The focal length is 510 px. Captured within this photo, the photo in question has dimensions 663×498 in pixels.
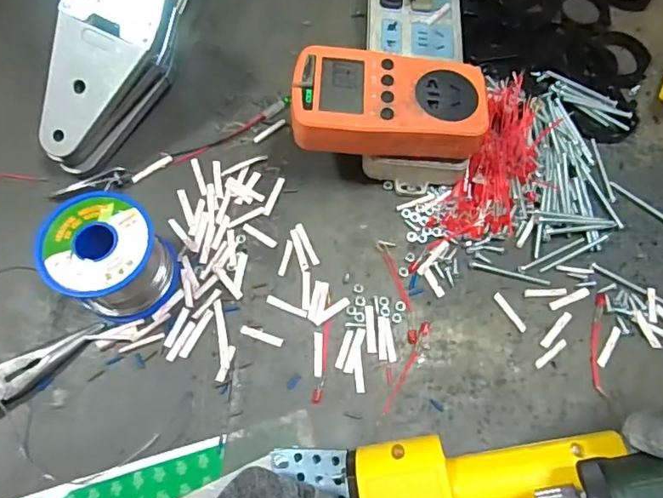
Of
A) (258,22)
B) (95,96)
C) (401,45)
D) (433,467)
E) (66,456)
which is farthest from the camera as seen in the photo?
(258,22)

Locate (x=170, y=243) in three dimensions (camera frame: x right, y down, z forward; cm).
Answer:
(-11.4, -0.4, 36.7)

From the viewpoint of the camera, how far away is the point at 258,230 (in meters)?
0.373

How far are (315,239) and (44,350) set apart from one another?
0.191 metres

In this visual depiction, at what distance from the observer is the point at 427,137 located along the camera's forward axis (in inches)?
13.02

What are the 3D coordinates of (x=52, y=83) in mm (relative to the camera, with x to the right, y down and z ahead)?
(-194, -116, 358)

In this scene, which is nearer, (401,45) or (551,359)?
(551,359)

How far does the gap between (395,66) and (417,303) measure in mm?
162

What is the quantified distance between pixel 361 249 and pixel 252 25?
0.234m

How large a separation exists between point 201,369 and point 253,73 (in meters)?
0.248

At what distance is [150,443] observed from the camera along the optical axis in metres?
0.322

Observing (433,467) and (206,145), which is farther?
(206,145)

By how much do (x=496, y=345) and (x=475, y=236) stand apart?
7.8 cm

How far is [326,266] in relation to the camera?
0.366m

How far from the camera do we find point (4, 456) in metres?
0.318

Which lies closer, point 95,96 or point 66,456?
point 66,456

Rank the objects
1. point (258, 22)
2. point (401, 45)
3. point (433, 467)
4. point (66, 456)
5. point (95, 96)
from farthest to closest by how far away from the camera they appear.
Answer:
point (258, 22) > point (401, 45) > point (95, 96) > point (66, 456) > point (433, 467)

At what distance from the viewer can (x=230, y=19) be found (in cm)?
45.2

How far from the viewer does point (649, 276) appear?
0.367m

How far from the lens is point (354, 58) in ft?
1.124

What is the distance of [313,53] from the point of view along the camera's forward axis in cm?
34.0

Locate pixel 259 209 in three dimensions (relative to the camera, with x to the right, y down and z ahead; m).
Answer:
(-0.053, -0.029, 0.379)

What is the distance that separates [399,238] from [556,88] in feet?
0.620
